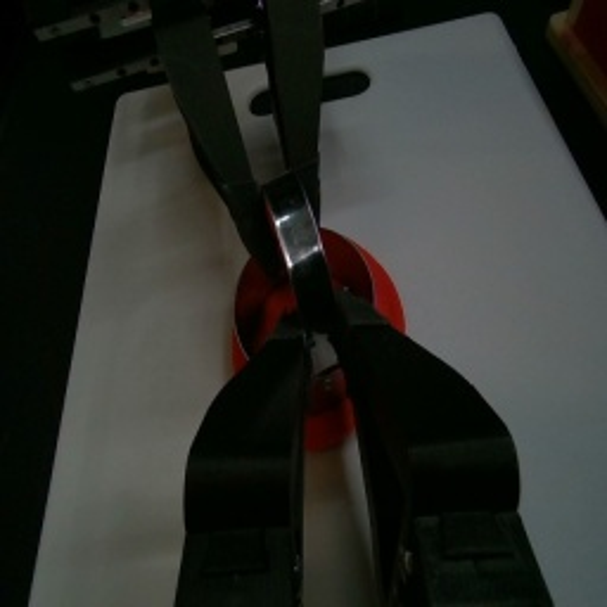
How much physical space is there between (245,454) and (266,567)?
0.02 metres

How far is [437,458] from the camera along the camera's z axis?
0.234 feet

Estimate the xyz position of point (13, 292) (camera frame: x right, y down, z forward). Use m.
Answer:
(-0.148, -0.004, 0.188)

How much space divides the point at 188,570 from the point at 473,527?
0.05 metres

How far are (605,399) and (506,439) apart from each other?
11.3 centimetres

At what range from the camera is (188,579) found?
65 mm

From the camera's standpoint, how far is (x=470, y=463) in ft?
0.23

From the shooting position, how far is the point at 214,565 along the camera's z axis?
0.218 feet

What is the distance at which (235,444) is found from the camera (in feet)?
0.25

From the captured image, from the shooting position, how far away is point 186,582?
6.5 cm

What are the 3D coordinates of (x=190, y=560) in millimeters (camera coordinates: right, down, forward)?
(-20, 35, 67)

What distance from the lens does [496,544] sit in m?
0.07

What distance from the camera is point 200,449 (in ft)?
0.24

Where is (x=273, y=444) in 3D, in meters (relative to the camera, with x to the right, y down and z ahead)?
(-0.006, 0.022, 0.076)

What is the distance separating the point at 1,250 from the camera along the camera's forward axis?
19.7cm
